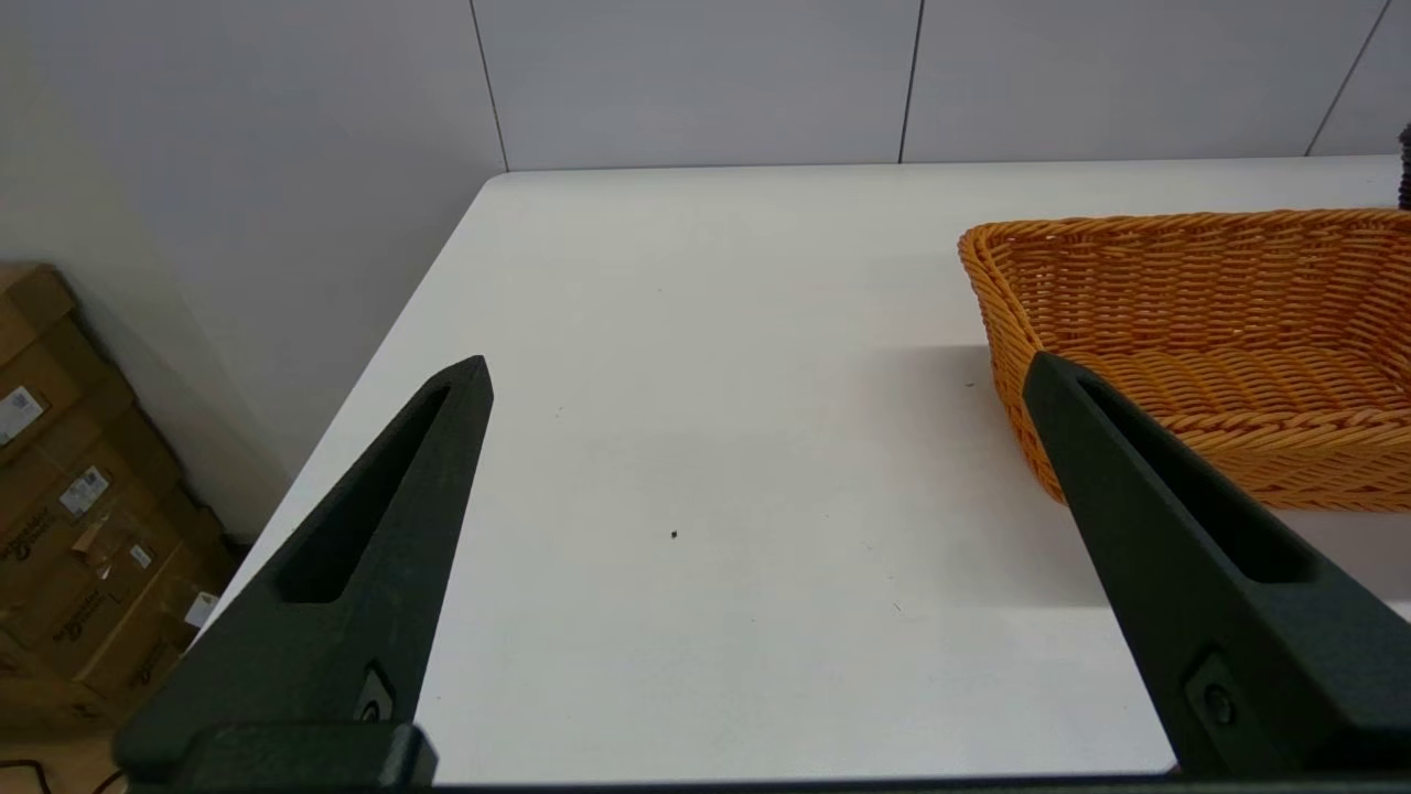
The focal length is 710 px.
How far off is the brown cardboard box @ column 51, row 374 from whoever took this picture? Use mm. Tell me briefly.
Maybe 817 millimetres.
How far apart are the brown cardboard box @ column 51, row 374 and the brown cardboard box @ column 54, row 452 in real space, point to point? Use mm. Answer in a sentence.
It's about 93 millimetres.
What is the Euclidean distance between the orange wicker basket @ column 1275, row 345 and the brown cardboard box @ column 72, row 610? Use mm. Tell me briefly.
About 1261 millimetres.
